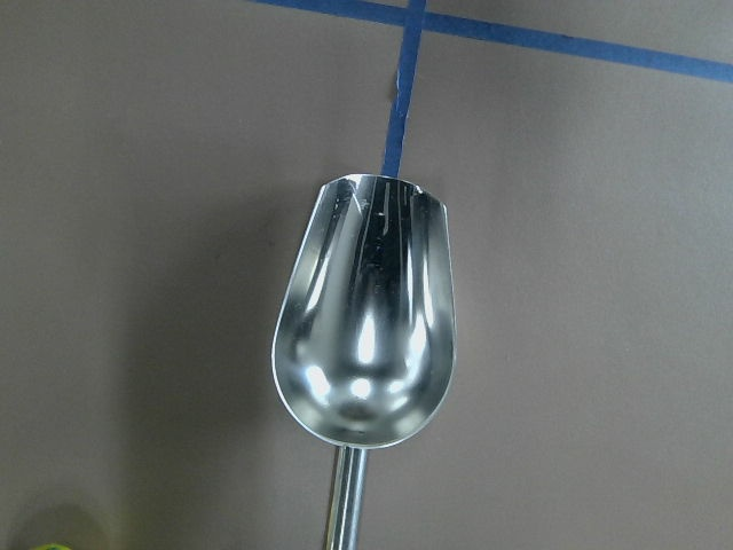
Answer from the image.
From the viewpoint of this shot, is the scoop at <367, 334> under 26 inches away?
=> yes
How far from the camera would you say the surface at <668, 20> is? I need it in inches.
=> 11.9 inches
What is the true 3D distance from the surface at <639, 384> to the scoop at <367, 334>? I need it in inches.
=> 6.9 inches
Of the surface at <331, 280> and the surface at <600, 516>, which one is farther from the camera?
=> the surface at <600, 516>
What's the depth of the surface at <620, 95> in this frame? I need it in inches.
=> 12.0 inches
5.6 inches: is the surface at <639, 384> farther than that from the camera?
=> yes
